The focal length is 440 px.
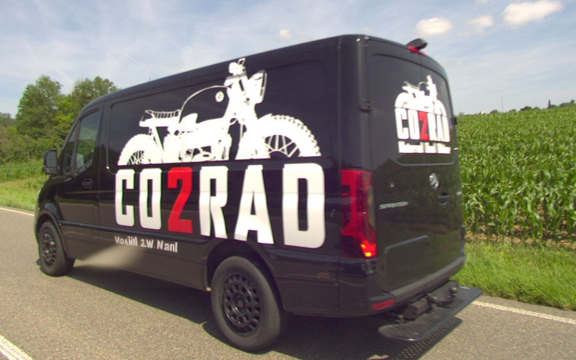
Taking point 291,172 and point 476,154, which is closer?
point 476,154

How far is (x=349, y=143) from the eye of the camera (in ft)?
9.42

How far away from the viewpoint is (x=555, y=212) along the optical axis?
2.16 meters

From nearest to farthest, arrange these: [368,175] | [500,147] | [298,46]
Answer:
[500,147] → [368,175] → [298,46]

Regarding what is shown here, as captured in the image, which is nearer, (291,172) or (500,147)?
(500,147)

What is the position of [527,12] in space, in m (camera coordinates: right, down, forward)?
(1.22, -0.83, 2.24)

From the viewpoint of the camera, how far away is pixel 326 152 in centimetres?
295

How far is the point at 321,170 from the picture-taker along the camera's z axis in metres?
2.96

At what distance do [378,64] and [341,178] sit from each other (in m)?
0.74

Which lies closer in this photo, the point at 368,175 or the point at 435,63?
the point at 435,63

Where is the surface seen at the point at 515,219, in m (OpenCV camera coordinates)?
(1.12, 0.18, 2.21)

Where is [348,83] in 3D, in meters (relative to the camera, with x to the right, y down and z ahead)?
(0.40, -0.62, 2.90)

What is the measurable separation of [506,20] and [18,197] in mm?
19988

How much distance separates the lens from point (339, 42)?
283 centimetres

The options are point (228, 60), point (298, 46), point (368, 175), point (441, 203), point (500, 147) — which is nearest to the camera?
point (500, 147)

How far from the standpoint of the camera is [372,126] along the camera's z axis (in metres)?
2.73

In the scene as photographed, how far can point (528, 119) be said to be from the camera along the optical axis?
222 centimetres

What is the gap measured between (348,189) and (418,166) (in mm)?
497

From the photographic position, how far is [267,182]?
3.28 m

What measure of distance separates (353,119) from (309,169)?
0.45 meters

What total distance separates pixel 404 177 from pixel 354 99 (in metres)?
0.62

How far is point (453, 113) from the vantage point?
2.45 m

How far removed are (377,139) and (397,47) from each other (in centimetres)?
56
